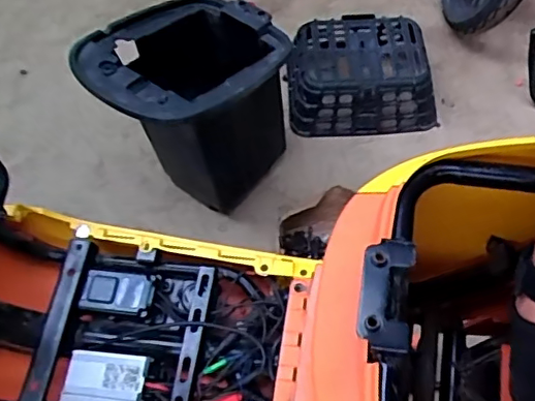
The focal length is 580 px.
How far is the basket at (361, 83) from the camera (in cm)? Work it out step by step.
Edges: (284, 77), (431, 77)
Physical size ~ 31.5 cm
Size in the image = 431 - 284 = 147 px
Distance = focal length * physical size / size in the image = 580 * 31.5 / 147 = 124.3 cm
